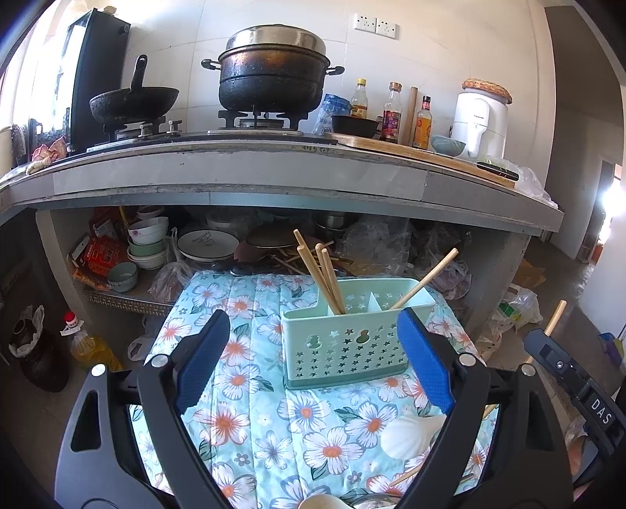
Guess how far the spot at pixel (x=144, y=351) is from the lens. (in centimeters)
Its depth is about 72.9 centimeters.
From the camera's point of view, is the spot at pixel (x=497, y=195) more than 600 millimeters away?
No
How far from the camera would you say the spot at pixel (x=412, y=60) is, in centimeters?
Its depth is about 69.8 centimeters.
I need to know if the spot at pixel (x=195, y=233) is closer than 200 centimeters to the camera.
Yes
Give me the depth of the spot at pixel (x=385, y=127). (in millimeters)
It's roughly 705 millimeters from the lens.
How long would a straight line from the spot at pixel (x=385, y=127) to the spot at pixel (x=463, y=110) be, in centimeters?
Approximately 33.9 centimeters.
